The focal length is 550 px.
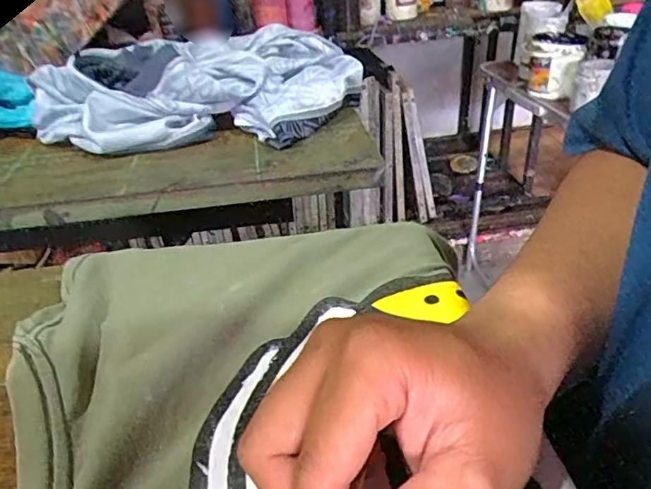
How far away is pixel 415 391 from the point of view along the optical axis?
6.47 inches

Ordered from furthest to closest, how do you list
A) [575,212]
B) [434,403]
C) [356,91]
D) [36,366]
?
[356,91], [575,212], [36,366], [434,403]

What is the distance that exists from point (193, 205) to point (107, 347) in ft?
0.627

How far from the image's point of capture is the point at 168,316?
10.99 inches

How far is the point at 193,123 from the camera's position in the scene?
0.499m

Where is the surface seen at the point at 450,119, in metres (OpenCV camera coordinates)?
(0.607, -0.610, 2.684)

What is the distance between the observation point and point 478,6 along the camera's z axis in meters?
1.990

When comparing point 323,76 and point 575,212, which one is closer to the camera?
point 575,212

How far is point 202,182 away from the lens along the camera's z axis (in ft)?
1.410

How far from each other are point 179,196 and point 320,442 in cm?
30.4

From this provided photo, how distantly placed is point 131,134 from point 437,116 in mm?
2271

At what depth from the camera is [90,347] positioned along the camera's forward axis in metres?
0.259

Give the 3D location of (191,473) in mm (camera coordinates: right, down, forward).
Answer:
(-50, 86, 207)

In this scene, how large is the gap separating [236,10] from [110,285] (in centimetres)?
174.6

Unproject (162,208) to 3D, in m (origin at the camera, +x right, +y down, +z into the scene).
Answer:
(-0.127, -0.028, 0.430)

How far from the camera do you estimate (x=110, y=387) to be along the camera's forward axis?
229 mm

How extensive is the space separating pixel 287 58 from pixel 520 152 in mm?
2008

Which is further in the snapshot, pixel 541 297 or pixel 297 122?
pixel 297 122

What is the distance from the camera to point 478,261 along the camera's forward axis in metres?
1.988

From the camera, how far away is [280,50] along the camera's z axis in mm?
561

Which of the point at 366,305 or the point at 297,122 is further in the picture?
the point at 297,122

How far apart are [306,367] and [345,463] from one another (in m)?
0.034

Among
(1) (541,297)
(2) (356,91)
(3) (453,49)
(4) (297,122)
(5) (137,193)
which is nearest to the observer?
(1) (541,297)
